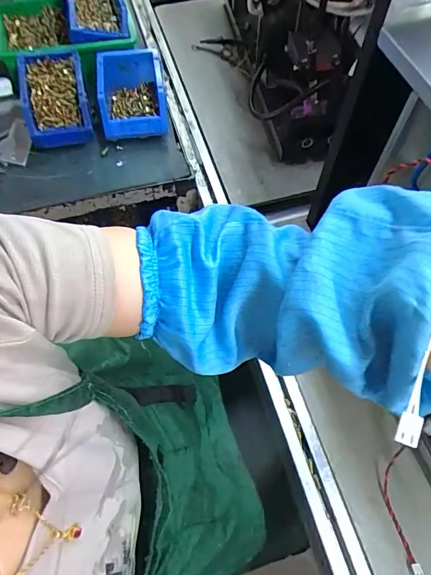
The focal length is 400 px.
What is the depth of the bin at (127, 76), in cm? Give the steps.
Endpoints: (131, 49), (131, 139)
Physical span ≈ 15.3 cm
Span in the image = 139 − 49 = 90 px
Distance = focal length × physical span / span in the image = 400 × 15.3 / 90 = 68.0 cm
